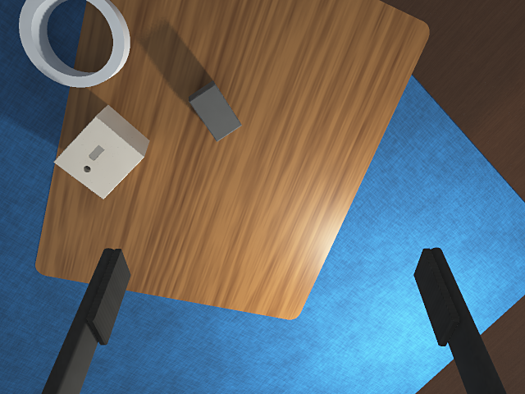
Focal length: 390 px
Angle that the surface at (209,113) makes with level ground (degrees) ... 0
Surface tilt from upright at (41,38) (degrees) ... 0
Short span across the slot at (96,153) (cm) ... 0.8
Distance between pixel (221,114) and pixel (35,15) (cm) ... 20.7
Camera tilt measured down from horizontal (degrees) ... 65
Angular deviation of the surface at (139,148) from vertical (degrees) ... 1
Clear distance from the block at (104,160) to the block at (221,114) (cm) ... 7.2
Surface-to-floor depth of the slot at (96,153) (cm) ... 0.3
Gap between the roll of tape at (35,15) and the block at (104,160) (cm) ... 2.7
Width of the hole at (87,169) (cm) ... 0.7
